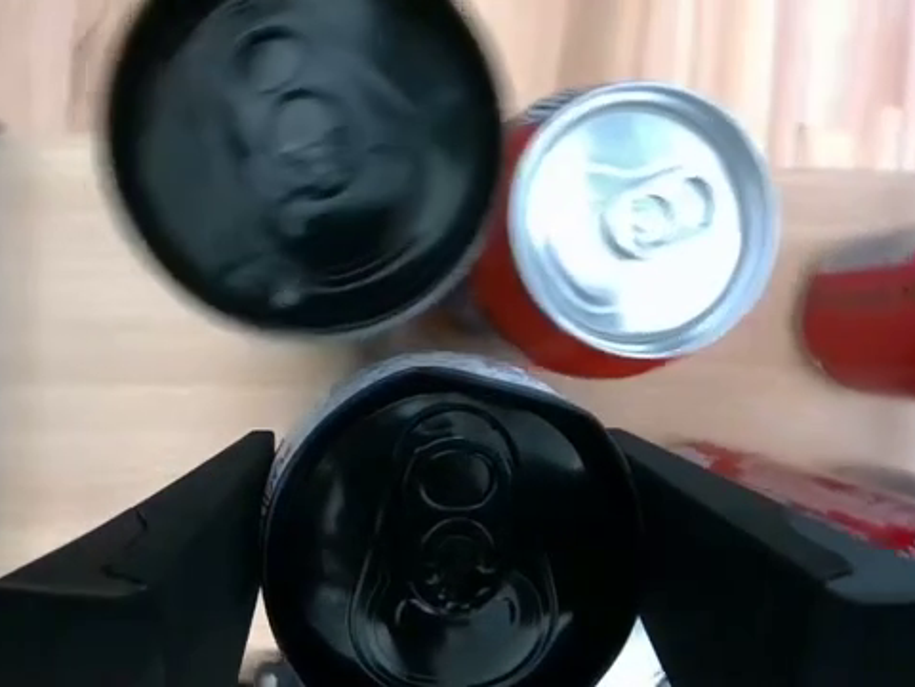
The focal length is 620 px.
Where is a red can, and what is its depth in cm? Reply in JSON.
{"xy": [900, 312], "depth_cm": 20.5}
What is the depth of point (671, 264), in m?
0.122
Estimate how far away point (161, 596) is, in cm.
6.3
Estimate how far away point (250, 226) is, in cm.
8.4
